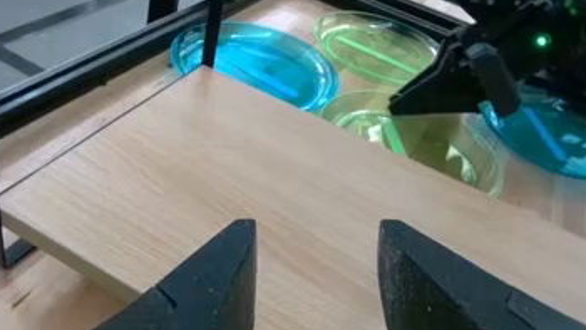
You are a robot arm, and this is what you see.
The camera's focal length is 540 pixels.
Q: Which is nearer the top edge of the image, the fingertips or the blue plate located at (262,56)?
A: The blue plate located at (262,56).
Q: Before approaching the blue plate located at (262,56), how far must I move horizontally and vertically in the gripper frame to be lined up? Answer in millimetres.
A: Left 25 mm, then down 40 mm.
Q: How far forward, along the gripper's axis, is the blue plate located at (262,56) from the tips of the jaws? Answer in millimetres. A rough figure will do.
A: 438 mm.
